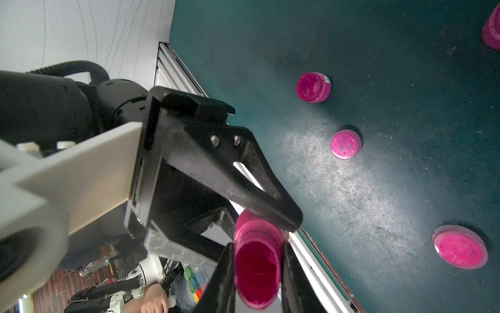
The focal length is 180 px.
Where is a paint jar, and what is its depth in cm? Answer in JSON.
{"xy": [259, 238], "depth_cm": 8.1}
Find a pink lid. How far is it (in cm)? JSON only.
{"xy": [346, 140], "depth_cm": 20.9}
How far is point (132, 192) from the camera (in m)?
0.111
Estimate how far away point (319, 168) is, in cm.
24.7
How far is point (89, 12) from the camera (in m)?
0.382
